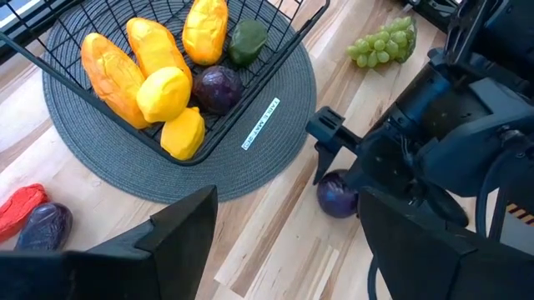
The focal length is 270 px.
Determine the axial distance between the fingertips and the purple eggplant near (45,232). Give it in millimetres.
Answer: Around 127 millimetres to go.
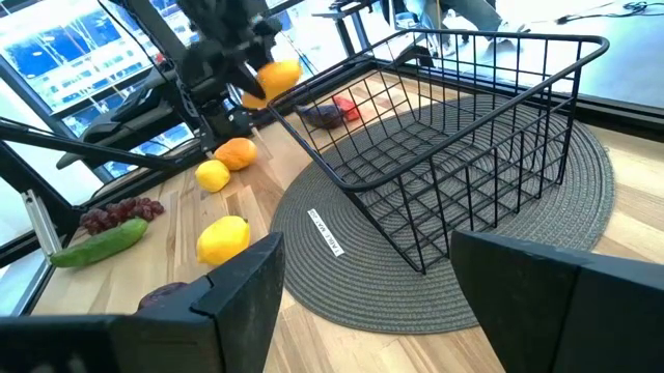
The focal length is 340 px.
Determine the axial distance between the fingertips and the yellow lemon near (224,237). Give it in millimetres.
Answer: Around 246 millimetres to go.
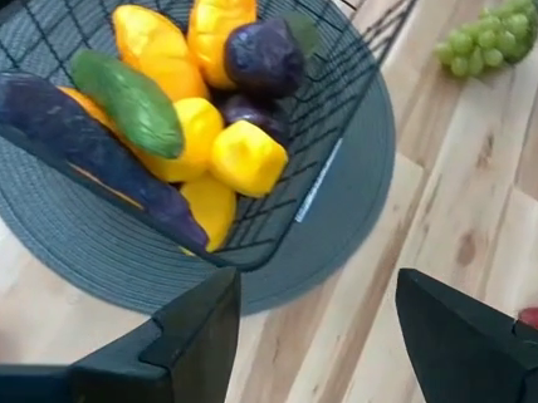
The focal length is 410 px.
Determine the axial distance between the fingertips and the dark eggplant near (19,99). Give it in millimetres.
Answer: Around 153 millimetres to go.
